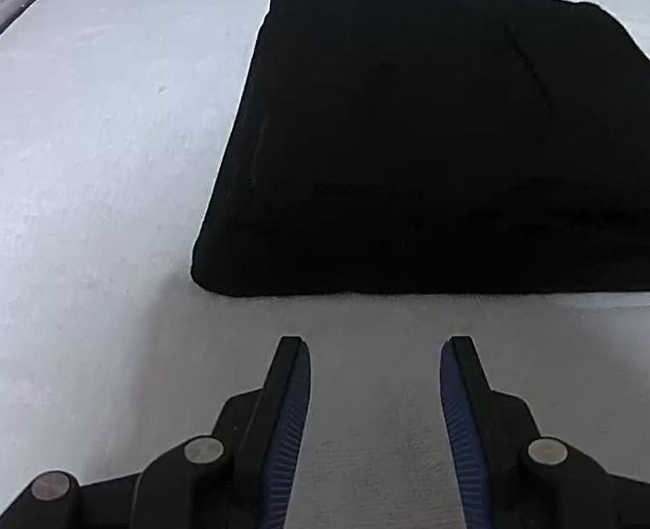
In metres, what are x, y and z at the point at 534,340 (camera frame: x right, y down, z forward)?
(0.064, 0.024, 0.149)

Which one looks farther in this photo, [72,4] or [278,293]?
[72,4]

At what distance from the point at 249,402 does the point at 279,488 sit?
2.0cm

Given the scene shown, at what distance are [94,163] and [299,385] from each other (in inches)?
6.59

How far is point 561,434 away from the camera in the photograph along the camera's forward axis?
0.423ft

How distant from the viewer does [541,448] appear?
0.252ft

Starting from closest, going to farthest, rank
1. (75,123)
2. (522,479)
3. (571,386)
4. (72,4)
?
(522,479)
(571,386)
(75,123)
(72,4)

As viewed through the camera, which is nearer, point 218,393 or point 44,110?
point 218,393

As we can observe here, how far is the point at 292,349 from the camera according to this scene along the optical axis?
115 mm

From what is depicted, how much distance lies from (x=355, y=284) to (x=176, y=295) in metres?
0.060

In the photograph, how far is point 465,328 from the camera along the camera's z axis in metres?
0.155

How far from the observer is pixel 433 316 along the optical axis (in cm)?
15.8

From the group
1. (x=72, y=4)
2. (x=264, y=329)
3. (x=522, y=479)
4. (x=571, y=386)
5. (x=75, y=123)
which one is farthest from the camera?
(x=72, y=4)

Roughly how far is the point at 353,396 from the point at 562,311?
0.072 meters

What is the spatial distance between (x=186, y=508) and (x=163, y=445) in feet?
0.246

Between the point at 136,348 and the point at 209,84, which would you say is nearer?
the point at 136,348

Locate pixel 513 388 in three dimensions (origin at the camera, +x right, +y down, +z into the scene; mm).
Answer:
(54, 37, 140)

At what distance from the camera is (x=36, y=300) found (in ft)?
0.565

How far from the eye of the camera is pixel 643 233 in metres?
0.148

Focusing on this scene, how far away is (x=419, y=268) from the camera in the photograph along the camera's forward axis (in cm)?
16.0

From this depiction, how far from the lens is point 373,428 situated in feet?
0.451

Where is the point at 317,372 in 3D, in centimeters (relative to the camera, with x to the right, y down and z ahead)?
(-0.2, 3.2, 15.0)

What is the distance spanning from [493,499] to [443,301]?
9.4 centimetres
